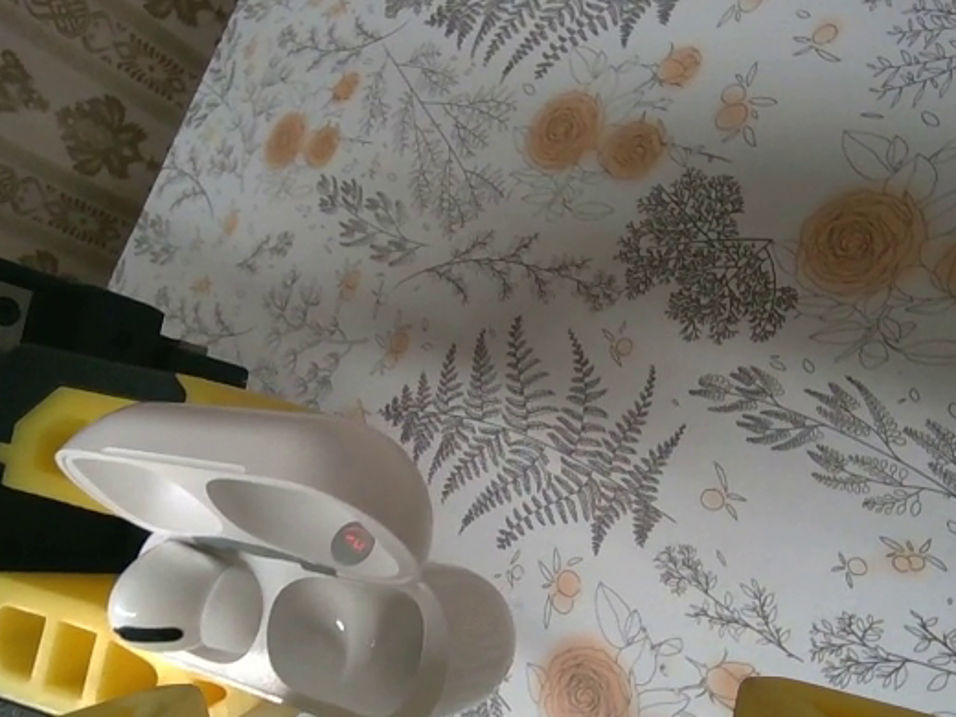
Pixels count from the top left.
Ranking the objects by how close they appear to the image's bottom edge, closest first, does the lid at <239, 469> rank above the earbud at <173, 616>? no
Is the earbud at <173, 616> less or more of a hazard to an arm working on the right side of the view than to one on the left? less
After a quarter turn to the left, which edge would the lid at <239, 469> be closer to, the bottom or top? bottom
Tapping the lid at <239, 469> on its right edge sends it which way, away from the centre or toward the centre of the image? away from the centre
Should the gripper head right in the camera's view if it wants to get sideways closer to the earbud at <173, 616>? no
